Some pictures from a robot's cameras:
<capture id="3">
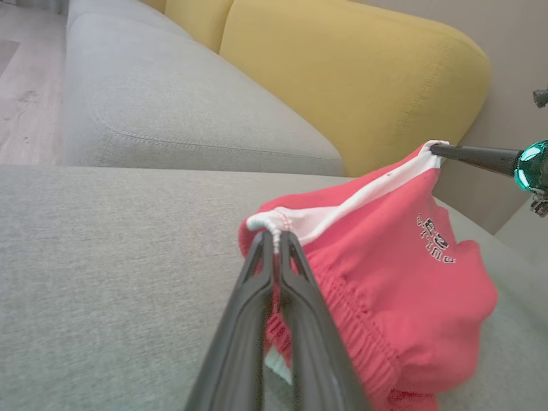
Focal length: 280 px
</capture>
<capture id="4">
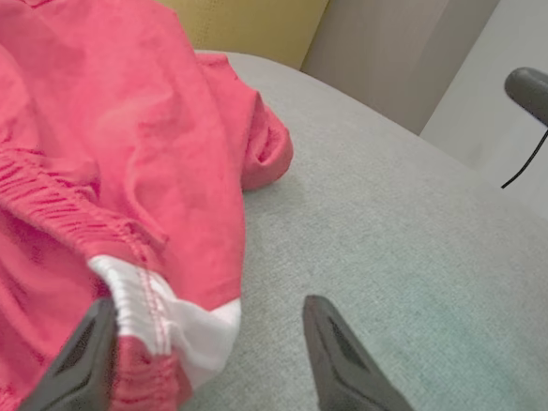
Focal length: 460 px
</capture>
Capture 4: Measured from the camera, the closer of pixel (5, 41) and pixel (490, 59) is pixel (5, 41).
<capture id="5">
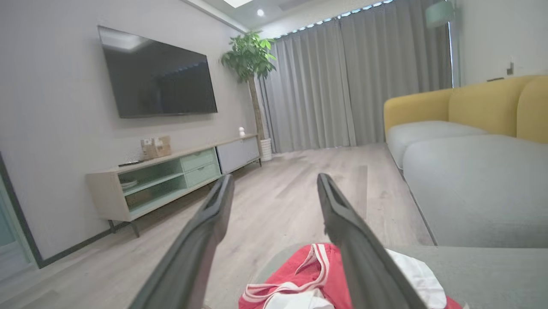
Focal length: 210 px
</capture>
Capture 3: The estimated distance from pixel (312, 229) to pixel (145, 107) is 17.0 inches.
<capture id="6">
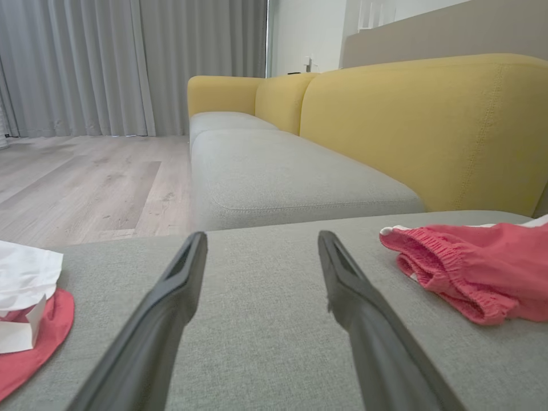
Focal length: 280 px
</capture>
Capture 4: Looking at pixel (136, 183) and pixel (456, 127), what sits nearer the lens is pixel (136, 183).
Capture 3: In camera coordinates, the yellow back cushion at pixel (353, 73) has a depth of 28.8 inches.
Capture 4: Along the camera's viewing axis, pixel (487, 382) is 9.2 inches out.
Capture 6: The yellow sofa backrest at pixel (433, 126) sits 29.5 inches from the camera.
